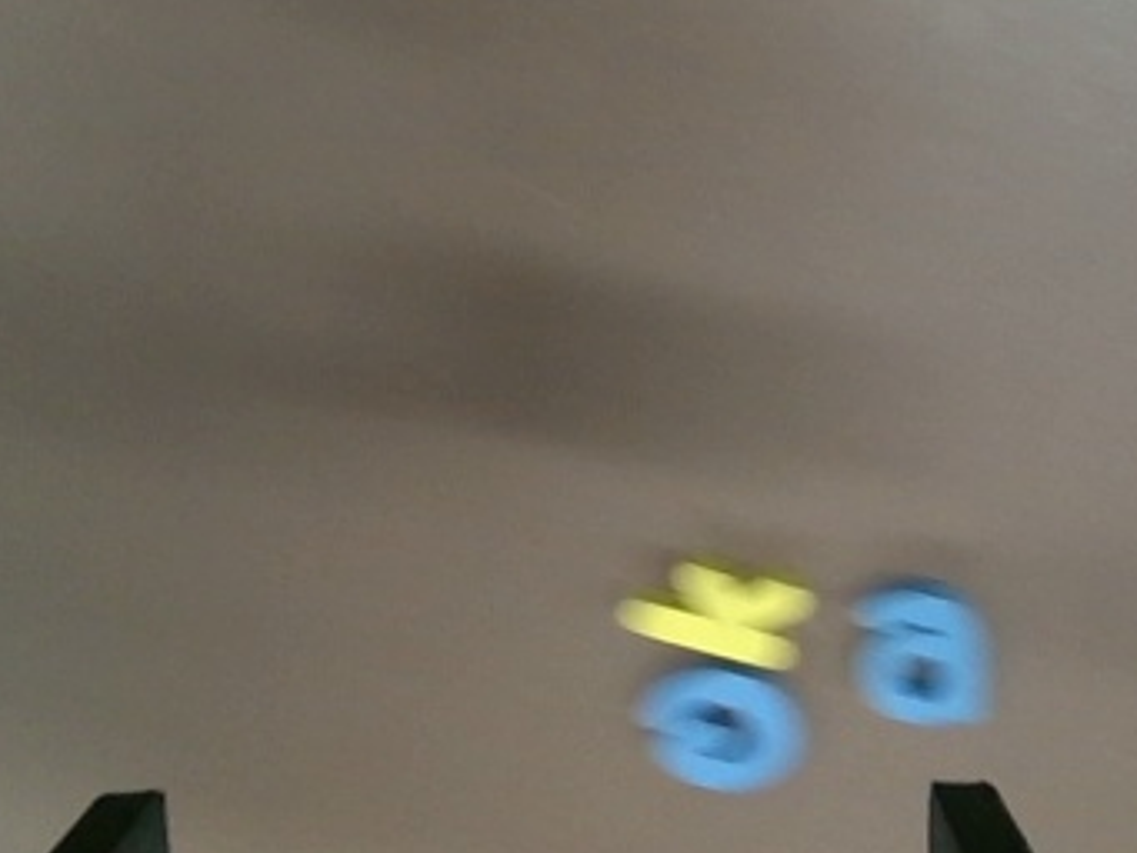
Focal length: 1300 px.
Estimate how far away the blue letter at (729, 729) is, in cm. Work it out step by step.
Real size: about 3.5 cm
Edge pixels: (651, 729), (805, 729)
Size in the image = 805 - 651 = 154 px
Distance = focal length * real size / size in the image = 1300 * 3.5 / 154 = 29.5 cm
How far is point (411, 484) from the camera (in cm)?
29.1
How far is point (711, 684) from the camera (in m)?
0.29
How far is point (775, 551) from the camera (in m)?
0.29
